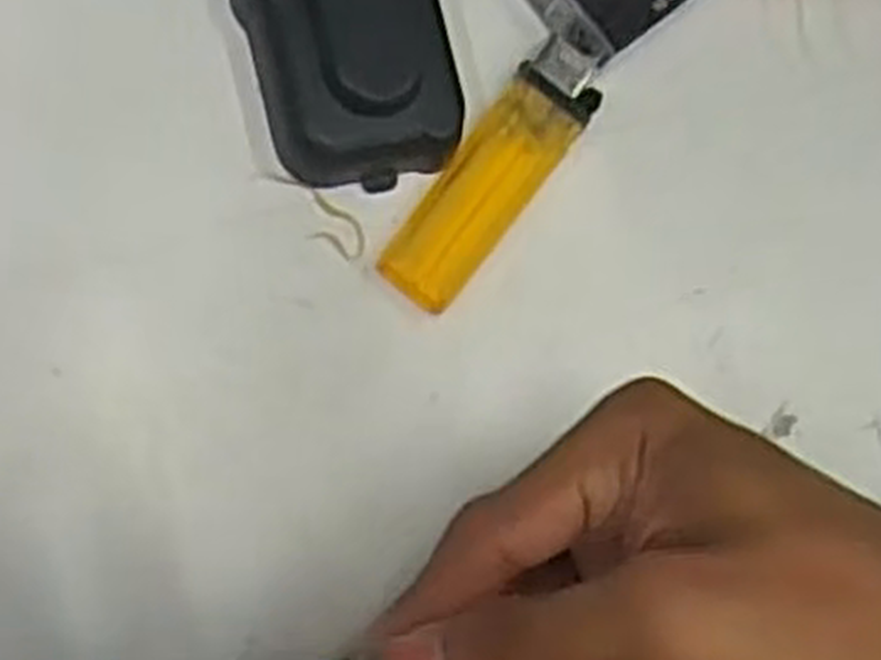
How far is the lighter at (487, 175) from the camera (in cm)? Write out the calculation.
Edges: (583, 52), (402, 296)
True span ≈ 8.3 cm
Span in pixels = √((583 - 402)² + (296 - 52)²) = 304 px
Focal length ≈ 1250 px
Distance = focal length × true span / span in pixels = 1250 × 8.3 / 304 = 34.1 cm
